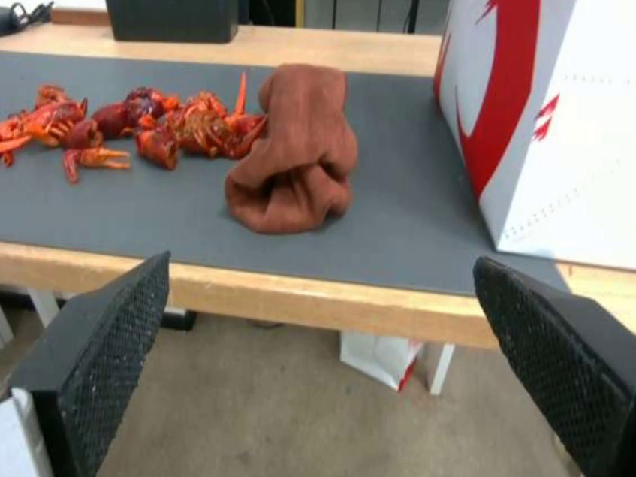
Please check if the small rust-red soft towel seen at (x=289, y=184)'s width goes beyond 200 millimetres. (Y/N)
N
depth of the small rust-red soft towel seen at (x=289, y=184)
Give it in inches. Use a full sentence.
In camera coordinates, the small rust-red soft towel seen at (x=289, y=184) has a depth of 11 inches.
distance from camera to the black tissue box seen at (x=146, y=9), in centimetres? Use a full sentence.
Looking through the camera, the black tissue box seen at (x=146, y=9) is about 67 centimetres away.
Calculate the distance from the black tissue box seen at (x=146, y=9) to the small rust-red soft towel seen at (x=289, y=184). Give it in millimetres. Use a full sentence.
The distance from the black tissue box seen at (x=146, y=9) to the small rust-red soft towel seen at (x=289, y=184) is 565 millimetres.
